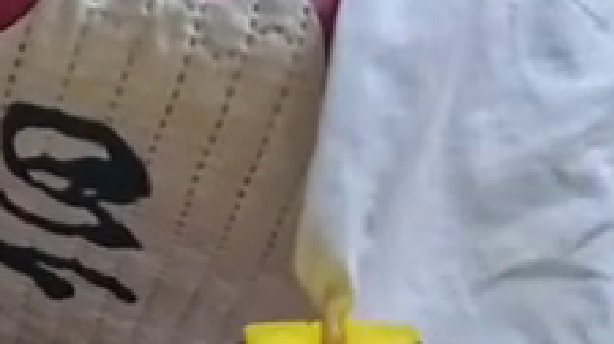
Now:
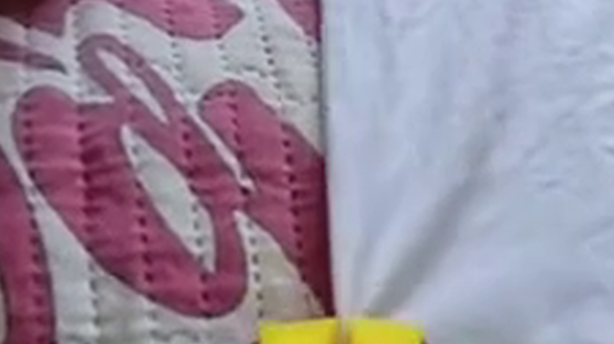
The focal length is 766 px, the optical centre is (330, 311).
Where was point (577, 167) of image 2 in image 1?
[550, 9]
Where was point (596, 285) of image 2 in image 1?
[548, 102]
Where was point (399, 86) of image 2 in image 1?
out of view
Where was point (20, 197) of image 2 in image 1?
out of view
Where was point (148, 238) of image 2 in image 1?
out of view
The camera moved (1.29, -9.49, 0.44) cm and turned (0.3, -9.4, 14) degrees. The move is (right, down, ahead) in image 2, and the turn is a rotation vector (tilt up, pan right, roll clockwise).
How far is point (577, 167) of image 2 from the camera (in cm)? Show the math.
Match in image 1: (550, 9)
Lens distortion: too large to triangulate
Depth by eye ≈ 28.0 cm
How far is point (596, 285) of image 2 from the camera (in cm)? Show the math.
Match in image 1: (548, 102)
Lens distortion: too large to triangulate
Depth by eye ≈ 26.8 cm
